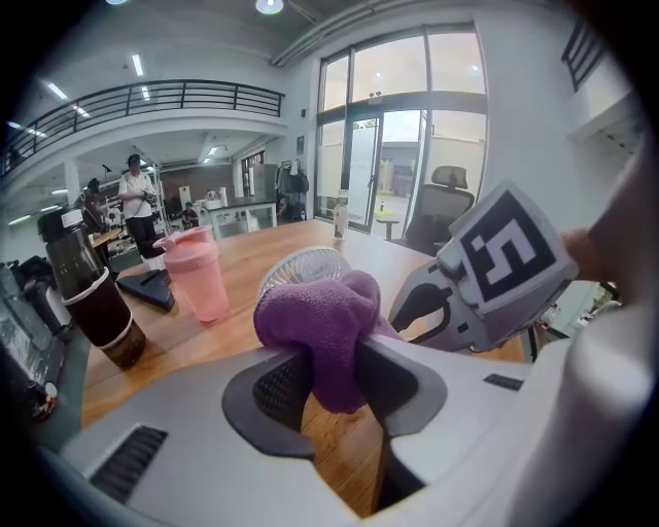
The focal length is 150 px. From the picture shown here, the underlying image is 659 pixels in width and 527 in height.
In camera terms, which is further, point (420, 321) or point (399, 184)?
point (399, 184)

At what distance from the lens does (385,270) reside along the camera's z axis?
18.03 inches

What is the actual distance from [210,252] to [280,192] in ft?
13.18

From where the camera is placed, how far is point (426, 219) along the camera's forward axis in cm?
123.2

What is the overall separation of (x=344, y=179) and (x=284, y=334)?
11.823 feet

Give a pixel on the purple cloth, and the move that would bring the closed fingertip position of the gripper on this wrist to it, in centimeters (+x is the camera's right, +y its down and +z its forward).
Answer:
(320,330), offset (-1.4, -1.4, -2.8)

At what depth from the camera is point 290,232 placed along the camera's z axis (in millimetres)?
711

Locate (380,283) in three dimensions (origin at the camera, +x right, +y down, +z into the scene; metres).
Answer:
(0.128, 0.062, 0.394)

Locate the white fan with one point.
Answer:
(304, 273)

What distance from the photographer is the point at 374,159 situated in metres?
2.64

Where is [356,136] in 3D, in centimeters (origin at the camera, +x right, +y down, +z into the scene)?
(52.2, -256.8, 269.9)

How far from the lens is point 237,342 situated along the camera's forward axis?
8.36 inches

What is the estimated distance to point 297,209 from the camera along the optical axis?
373.9 cm

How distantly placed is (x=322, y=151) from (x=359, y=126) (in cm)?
111.1

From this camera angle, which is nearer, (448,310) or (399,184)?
(448,310)

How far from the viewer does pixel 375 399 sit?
2.76 inches

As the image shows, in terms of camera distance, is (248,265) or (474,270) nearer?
(474,270)

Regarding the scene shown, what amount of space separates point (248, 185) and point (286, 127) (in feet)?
7.58

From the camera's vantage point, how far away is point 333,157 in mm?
3239
